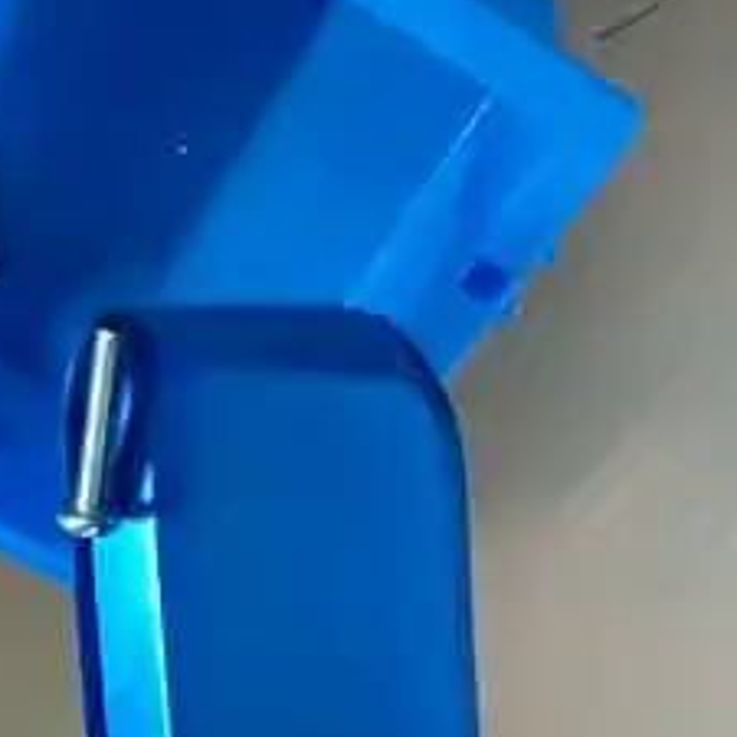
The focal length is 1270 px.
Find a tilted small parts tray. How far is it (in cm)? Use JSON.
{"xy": [296, 587], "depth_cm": 15.4}
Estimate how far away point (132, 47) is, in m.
0.26
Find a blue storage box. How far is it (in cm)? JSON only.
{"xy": [211, 34], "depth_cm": 25.4}
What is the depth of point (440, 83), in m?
0.26
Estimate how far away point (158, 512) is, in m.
0.15
